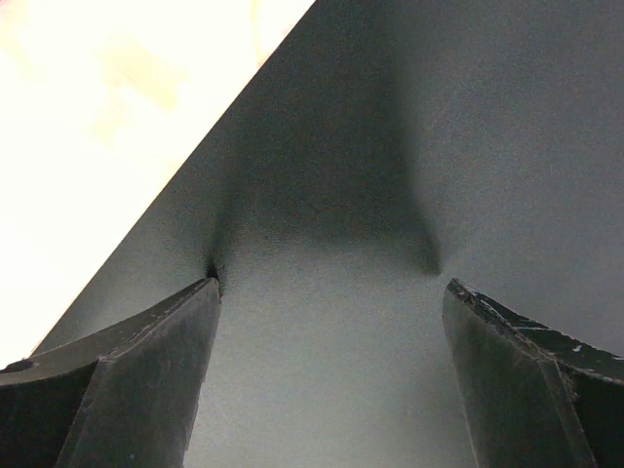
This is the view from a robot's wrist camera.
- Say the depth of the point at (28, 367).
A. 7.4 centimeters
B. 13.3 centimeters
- A
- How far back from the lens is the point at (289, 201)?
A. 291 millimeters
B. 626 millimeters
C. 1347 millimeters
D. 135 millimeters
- D
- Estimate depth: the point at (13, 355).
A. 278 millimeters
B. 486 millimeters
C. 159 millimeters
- C
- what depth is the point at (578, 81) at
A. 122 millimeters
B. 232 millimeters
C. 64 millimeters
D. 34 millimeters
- A
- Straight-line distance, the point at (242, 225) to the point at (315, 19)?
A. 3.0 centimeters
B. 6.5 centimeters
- B
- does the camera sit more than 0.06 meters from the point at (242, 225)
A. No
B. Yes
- B
